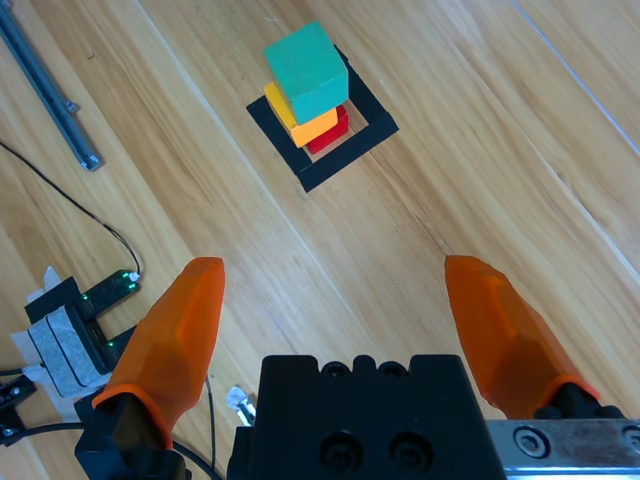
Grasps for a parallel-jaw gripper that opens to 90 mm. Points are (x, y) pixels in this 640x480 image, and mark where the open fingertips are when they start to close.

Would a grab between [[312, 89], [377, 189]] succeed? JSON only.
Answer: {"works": false, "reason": "finger_hits_object"}

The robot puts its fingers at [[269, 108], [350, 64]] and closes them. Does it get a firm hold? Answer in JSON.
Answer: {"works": true}

